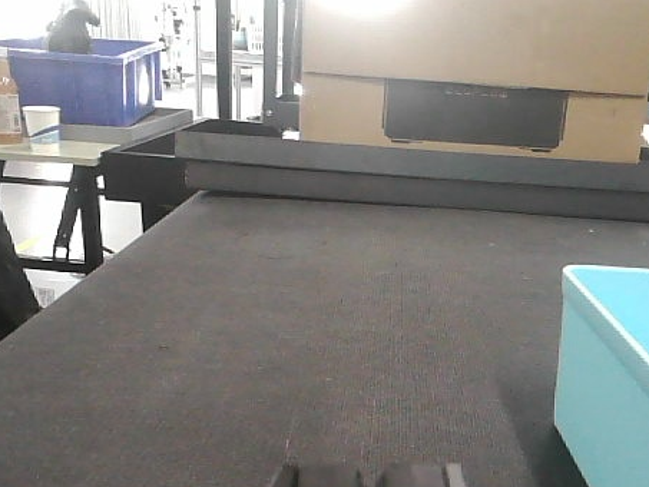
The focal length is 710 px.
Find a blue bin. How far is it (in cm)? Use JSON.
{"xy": [109, 86], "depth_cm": 146.3}
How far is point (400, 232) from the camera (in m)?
0.851
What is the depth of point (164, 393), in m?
0.465
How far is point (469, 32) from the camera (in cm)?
91.1
